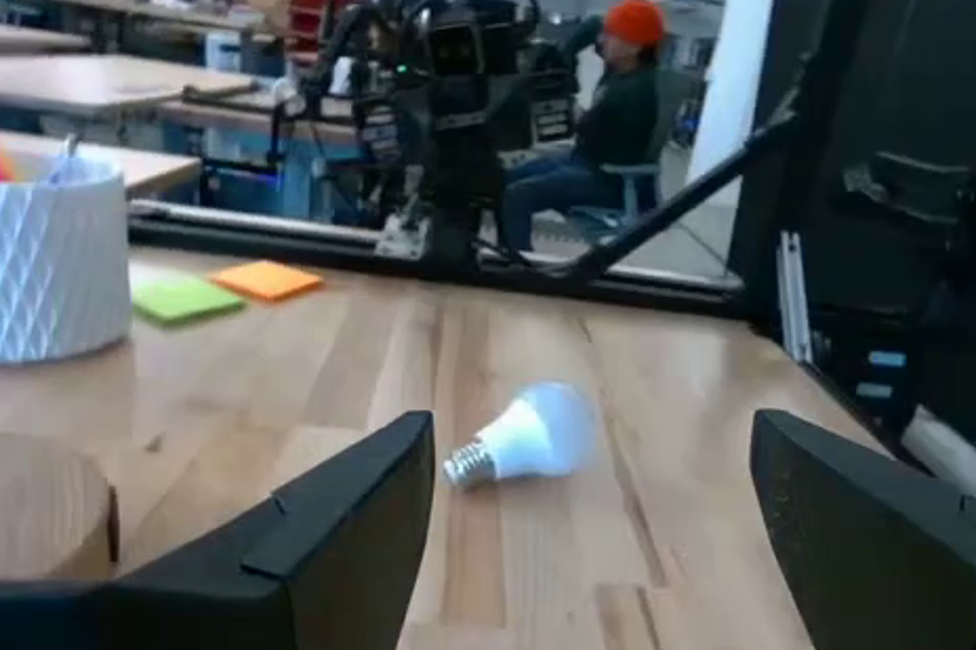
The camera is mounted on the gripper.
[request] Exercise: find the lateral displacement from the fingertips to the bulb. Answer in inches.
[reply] 0.8 in left
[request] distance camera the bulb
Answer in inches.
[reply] 15.6 in
